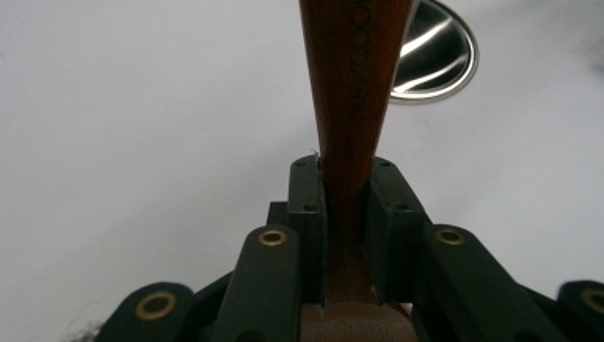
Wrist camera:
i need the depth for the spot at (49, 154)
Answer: Depth: 24.1 cm.
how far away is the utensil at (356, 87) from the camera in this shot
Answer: About 6.8 cm.
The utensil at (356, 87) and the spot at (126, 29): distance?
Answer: I get 31.0 cm.
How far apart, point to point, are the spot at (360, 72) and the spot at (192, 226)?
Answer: I get 18.4 cm.
